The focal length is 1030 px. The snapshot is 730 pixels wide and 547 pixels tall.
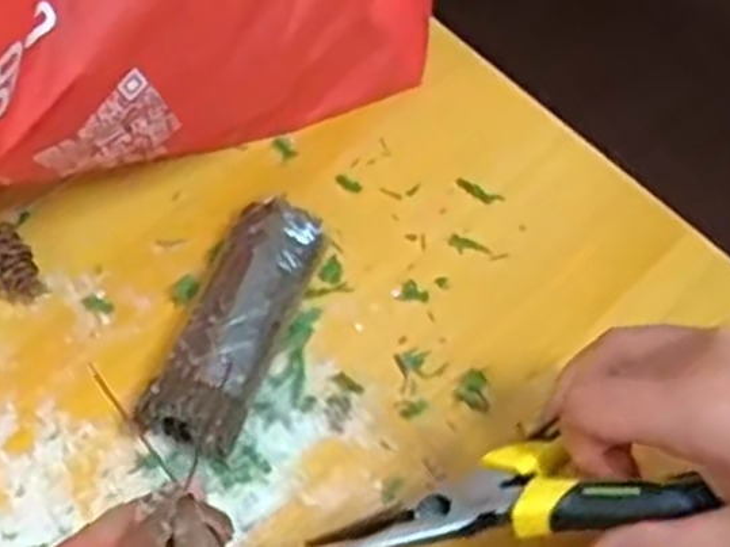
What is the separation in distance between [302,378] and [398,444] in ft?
0.154

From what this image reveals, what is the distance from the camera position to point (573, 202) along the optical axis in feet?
1.549

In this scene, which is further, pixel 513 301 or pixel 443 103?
pixel 443 103

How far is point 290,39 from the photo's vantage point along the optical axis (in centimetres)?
42.2

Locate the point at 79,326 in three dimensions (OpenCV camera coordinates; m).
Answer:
(-0.118, 0.022, 0.420)

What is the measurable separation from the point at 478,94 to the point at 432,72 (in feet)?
0.081

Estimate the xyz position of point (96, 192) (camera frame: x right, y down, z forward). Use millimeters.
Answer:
(-121, -36, 460)

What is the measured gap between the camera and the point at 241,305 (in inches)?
15.94

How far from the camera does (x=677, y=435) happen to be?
1.019 feet

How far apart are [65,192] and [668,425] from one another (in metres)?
0.281

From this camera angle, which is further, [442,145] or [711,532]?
[442,145]

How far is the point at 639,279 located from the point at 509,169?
7.6 cm

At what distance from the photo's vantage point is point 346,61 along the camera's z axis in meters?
0.455

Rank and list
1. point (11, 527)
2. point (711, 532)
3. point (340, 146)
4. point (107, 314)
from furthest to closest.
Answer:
point (340, 146) → point (107, 314) → point (11, 527) → point (711, 532)

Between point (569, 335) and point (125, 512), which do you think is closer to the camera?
point (125, 512)

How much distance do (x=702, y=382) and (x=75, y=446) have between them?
0.762 ft

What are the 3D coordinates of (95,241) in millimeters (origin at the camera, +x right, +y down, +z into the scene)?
(-118, -14, 444)

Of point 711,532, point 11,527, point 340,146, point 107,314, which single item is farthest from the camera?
point 340,146

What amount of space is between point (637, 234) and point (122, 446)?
0.245 m

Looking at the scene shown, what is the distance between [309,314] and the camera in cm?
43.1

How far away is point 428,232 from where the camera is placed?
459 mm

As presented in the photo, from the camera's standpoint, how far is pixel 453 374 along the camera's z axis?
16.77 inches

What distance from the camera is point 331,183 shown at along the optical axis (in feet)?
1.522
